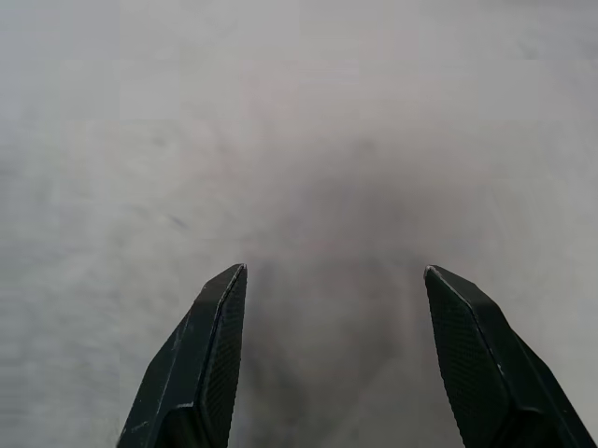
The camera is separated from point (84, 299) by 11.1 cm.
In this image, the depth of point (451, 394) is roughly 8.4 cm.
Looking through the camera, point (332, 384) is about 9.8 cm away.
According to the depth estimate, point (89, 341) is 10.4 cm from the camera.
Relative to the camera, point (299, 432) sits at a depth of 9.2 cm.
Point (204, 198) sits 13.3 cm from the camera.
